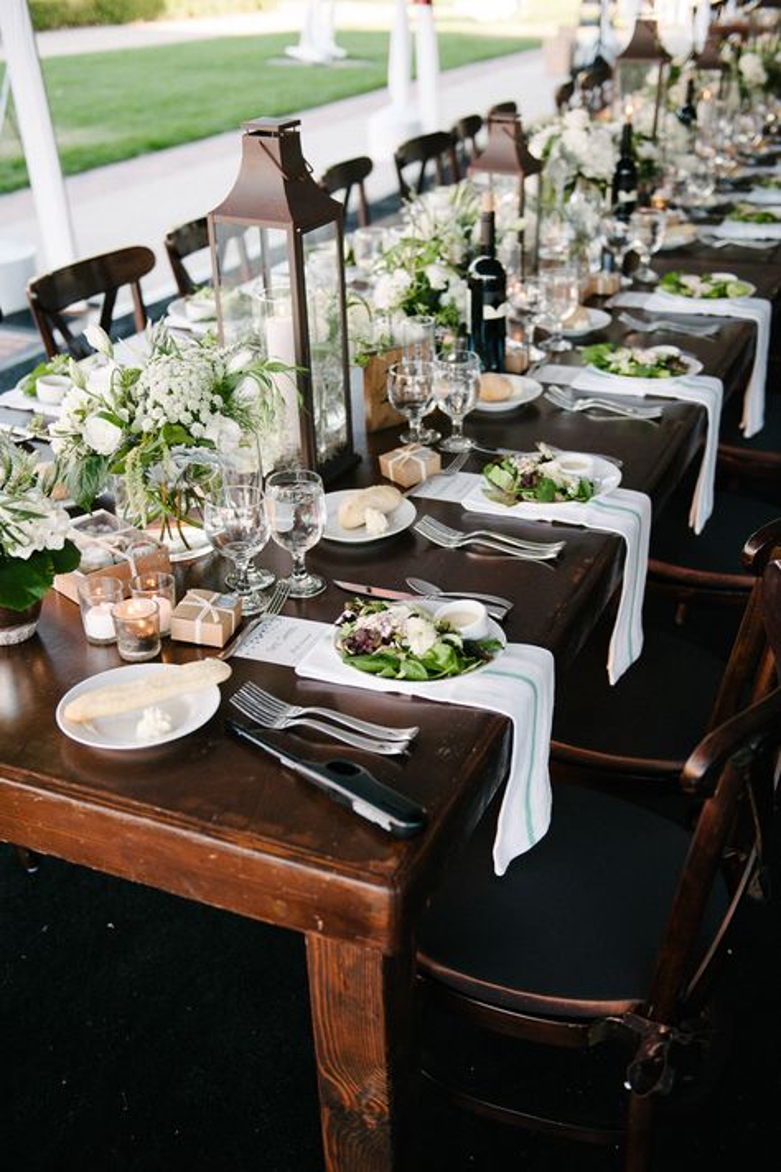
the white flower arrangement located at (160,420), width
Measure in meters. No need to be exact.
roughly 0.3 m
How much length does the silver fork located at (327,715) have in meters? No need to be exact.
roughly 0.2 m
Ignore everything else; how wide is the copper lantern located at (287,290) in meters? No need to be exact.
roughly 0.2 m
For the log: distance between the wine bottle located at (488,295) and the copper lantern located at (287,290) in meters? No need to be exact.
roughly 0.6 m
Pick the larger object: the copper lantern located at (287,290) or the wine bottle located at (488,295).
the copper lantern
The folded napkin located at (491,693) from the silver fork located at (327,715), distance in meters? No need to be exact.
roughly 0.2 m
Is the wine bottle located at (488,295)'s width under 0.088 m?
yep
